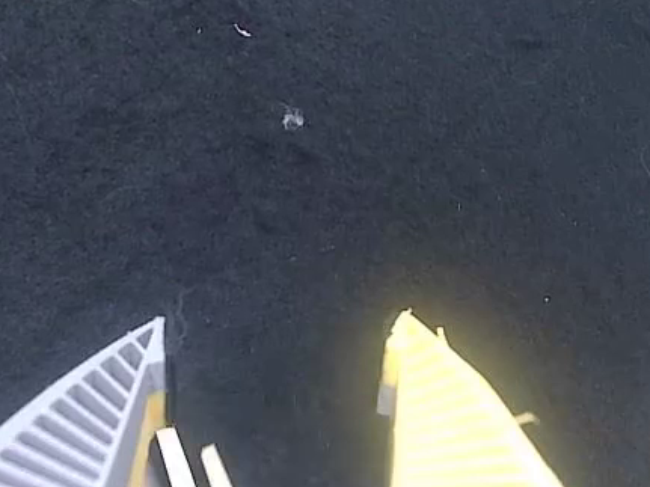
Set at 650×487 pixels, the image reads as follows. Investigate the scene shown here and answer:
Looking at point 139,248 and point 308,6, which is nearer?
point 139,248

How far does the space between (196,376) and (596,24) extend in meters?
0.251

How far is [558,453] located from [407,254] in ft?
0.261

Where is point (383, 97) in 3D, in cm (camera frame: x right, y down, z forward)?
(2.1, -5.4, 25.7)

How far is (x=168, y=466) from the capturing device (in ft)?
0.577

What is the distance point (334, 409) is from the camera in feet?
0.666

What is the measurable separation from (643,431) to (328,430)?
0.121 m

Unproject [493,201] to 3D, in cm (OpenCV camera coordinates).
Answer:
(6.2, -1.6, 26.2)

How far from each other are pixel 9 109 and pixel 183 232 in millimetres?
62

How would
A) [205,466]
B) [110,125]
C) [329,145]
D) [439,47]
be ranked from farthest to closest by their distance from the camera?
[439,47] > [329,145] > [110,125] > [205,466]

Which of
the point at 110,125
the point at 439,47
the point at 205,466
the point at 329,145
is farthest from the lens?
the point at 439,47

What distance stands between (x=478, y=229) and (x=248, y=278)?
92mm

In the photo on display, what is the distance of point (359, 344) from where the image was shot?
214 millimetres

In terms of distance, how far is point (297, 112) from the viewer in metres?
0.237

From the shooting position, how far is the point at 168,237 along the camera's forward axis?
0.655 ft

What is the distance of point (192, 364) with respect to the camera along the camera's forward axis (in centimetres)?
18.9

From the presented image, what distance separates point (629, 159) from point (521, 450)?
0.778 ft

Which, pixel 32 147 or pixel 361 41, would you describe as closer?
pixel 32 147

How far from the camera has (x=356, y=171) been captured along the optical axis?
0.239 meters

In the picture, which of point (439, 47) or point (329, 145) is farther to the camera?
point (439, 47)

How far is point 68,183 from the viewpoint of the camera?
0.192 metres

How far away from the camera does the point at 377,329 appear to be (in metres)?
0.219

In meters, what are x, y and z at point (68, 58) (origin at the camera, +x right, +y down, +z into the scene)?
(-0.080, -0.058, 0.206)
